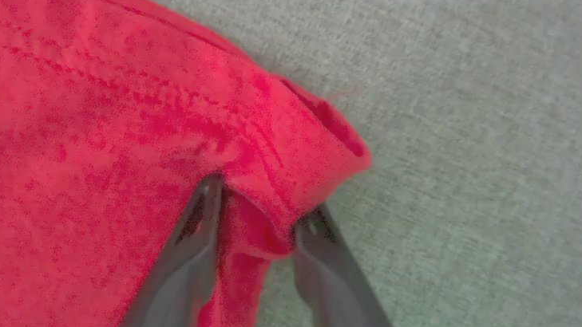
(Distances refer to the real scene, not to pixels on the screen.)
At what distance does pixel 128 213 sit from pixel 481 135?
8.7cm

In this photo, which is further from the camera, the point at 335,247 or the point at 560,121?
the point at 560,121

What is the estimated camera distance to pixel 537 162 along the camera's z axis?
0.102 meters

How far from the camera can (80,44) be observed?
8.3cm

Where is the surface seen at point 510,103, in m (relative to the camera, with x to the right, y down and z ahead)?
(0.054, -0.015, 0.100)

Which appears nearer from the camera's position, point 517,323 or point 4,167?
point 4,167

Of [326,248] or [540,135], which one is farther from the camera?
[540,135]

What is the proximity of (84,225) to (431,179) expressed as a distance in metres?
0.083

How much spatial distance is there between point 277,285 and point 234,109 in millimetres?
43

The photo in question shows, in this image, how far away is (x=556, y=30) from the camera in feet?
0.328

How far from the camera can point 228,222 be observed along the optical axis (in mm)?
90

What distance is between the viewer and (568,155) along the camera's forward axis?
104mm

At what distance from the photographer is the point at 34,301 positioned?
8.7 centimetres

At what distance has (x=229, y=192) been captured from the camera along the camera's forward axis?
9.2 cm

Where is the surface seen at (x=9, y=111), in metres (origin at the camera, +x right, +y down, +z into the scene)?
(-0.063, -0.012, 0.082)

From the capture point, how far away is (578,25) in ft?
0.331

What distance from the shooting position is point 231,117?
89 mm

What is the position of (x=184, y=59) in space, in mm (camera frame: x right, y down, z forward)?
(-24, -23, 86)

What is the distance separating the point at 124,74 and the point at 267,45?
1.32 inches

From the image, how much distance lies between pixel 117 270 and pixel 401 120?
0.248 feet

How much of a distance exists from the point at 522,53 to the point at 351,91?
0.044m
